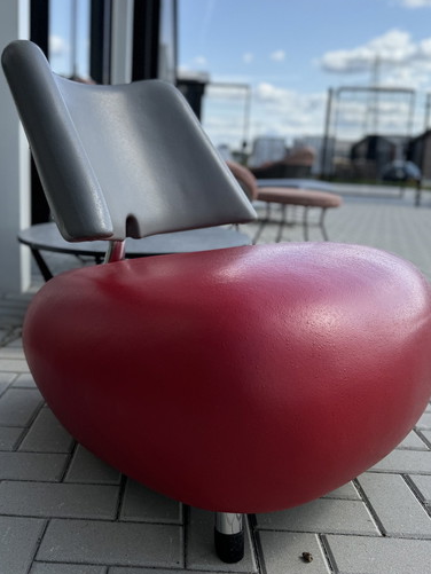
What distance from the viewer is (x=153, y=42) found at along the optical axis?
7.63 metres

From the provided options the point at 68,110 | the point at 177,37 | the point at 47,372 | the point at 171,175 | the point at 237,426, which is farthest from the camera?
the point at 177,37

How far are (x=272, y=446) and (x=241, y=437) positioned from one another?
56 millimetres

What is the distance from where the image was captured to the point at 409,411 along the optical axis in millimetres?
1271

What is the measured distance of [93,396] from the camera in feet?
3.88

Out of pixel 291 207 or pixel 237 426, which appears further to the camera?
pixel 291 207

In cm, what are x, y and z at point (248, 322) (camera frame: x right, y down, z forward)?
(5, 6, 104)

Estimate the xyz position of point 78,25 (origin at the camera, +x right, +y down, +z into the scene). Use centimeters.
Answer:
(-109, -207, 486)

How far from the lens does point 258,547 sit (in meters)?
1.24

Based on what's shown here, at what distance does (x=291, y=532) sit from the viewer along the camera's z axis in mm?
1300

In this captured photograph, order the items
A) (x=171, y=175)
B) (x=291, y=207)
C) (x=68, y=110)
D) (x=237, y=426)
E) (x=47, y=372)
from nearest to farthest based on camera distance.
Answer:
1. (x=237, y=426)
2. (x=47, y=372)
3. (x=68, y=110)
4. (x=171, y=175)
5. (x=291, y=207)

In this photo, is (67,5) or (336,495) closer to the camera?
(336,495)

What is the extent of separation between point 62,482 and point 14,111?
195 cm

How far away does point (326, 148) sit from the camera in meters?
14.9

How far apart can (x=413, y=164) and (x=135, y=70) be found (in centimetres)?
941

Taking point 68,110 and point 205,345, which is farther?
point 68,110

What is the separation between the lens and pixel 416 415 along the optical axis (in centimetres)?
134

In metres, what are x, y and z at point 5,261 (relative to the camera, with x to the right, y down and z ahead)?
(-1.03, -0.12, 3.03)

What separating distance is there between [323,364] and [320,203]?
3488 millimetres

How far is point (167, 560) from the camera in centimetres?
117

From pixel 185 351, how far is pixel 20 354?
4.55 feet

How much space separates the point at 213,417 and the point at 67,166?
645 millimetres

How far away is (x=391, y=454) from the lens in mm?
1686
